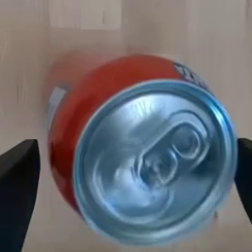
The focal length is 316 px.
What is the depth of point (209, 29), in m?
0.213
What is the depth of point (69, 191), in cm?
8.4
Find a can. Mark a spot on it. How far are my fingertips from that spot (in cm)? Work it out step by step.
Where the fingertips would meet: at (132, 158), depth ≈ 10.9 cm
Can: at (139, 152), depth ≈ 7.9 cm
Ahead = object depth - fingertip depth = 7.9 - 10.9 = -3.0 cm
Right of the fingertips ≈ -0.1 cm
Down from the fingertips ≈ -0.6 cm
Distance = √(ahead² + right² + down²) = √((-3.0)² + (-0.1)² + (-0.6)²) = 3.1 cm
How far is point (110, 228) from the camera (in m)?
0.081
